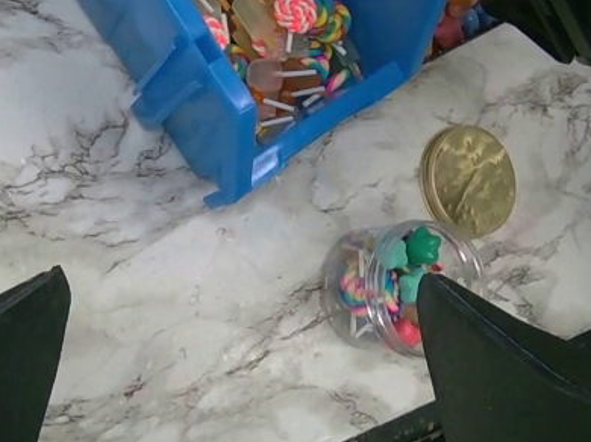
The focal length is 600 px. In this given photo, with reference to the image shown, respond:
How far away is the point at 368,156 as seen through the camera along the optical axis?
1.357 feet

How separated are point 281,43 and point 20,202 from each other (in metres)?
0.171

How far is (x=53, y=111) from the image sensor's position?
1.040 feet

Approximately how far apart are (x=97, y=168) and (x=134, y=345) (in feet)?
0.330

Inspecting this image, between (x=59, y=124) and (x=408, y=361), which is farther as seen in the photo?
(x=408, y=361)

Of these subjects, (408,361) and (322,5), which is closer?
(322,5)

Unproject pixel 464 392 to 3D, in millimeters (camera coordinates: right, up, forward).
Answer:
(33, -33, 116)

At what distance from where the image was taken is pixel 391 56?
1.185 ft

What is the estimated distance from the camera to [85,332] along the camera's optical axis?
31.5cm

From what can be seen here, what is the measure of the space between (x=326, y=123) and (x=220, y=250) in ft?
0.321

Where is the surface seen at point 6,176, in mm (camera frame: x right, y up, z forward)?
(-151, 23, 303)

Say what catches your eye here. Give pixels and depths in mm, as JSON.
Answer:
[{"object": "jar", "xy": [400, 288], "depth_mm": 360}, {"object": "lid", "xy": [469, 177], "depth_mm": 442}]

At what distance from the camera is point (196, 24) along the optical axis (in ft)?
0.789

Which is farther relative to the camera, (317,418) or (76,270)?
(317,418)

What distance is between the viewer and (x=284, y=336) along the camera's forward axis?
0.371m

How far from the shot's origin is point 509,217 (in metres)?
0.470

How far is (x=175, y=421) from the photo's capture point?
33.4 centimetres

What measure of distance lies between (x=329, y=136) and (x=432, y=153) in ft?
0.272
